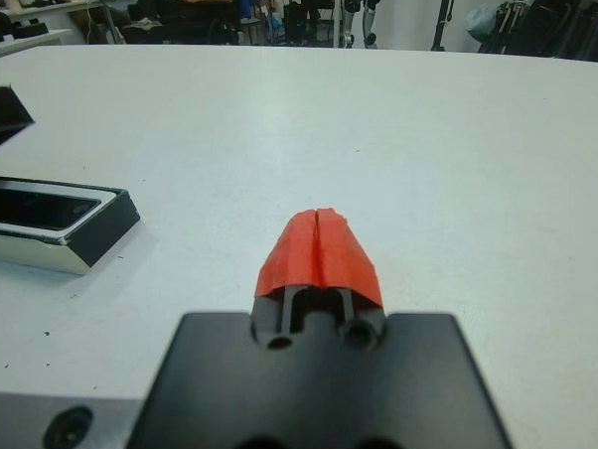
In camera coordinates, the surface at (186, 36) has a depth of 208.6 cm.
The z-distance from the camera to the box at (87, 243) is 15.5 cm.
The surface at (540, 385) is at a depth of 9.8 cm.
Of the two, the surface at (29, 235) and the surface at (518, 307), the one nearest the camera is the surface at (518, 307).
